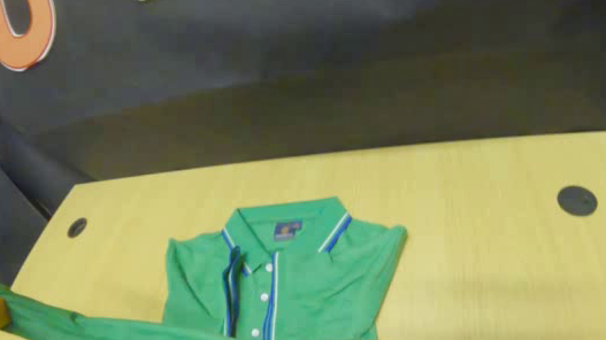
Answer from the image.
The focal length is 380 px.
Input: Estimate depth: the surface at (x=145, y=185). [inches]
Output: 26.9 inches.
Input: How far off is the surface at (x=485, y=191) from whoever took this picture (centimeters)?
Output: 43.5 centimeters.
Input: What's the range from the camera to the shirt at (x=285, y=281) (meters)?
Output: 0.405 meters.
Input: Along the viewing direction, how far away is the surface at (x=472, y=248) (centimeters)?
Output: 37.2 centimeters.
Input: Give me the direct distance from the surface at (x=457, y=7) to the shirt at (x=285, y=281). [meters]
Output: 0.394 meters.
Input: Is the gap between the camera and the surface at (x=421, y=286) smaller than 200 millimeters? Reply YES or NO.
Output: NO.
